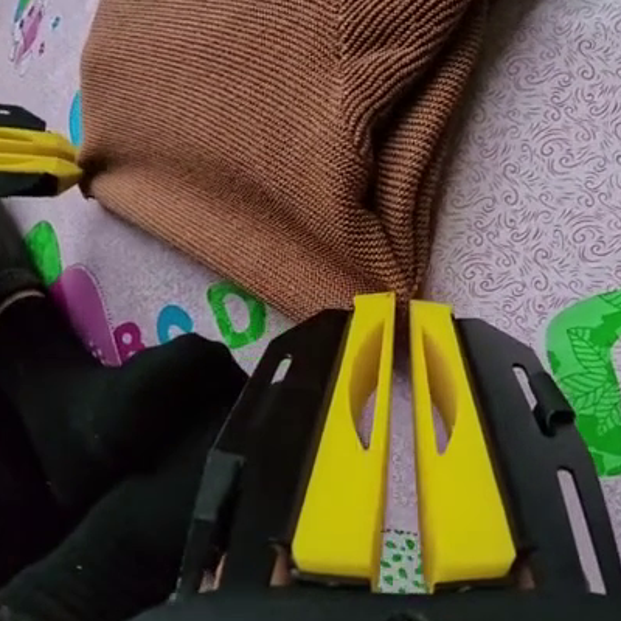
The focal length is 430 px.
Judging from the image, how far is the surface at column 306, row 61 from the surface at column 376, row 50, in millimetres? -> Roughly 30mm
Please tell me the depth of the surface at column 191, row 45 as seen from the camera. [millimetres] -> Roughly 187mm
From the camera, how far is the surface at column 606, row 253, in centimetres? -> Roughly 13.8cm
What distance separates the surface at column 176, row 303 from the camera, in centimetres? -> Roughly 27.1cm
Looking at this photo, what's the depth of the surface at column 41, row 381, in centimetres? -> Roughly 28.6cm
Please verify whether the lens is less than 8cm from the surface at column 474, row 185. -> No
